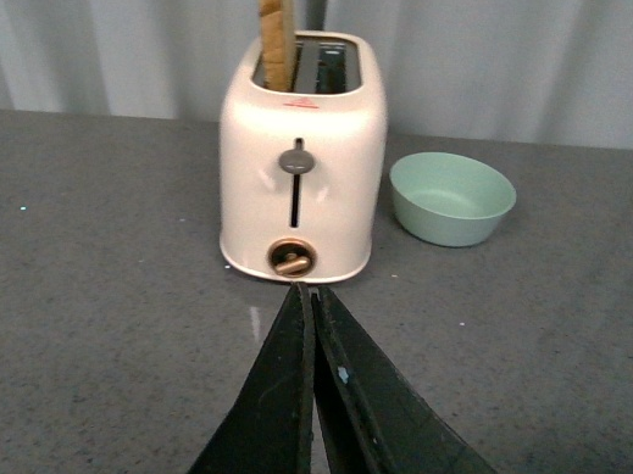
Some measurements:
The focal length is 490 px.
Input: Depth of the white toaster at (x=303, y=150) from the viewer?
A: 162 millimetres
B: 326 millimetres
Output: B: 326 millimetres
Input: Say the depth of the mint-green bowl at (x=451, y=199).
A: 534 millimetres
B: 843 millimetres
C: 1330 millimetres
Output: A: 534 millimetres
Input: How far should the jaws open to grab the mint-green bowl at (x=451, y=199)?
A: 59 millimetres
B: 114 millimetres
C: 30 millimetres
D: 16 millimetres
Output: B: 114 millimetres
